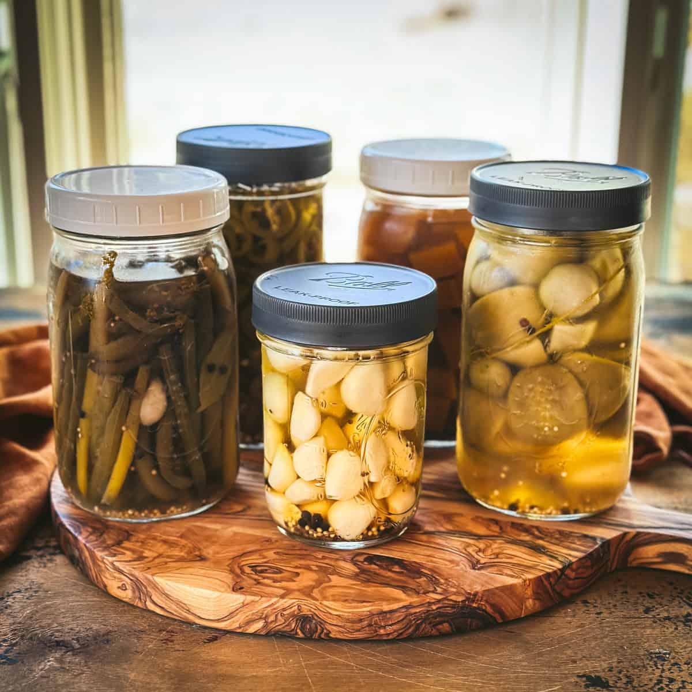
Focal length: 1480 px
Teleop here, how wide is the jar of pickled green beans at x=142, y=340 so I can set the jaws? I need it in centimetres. about 9.5 centimetres
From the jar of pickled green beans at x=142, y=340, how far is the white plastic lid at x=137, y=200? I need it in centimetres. about 7.3 centimetres
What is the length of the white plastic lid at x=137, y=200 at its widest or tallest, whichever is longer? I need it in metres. about 0.090 metres
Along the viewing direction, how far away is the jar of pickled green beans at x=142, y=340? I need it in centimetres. about 74.8 centimetres
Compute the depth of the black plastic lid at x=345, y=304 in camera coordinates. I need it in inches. about 28.2 inches
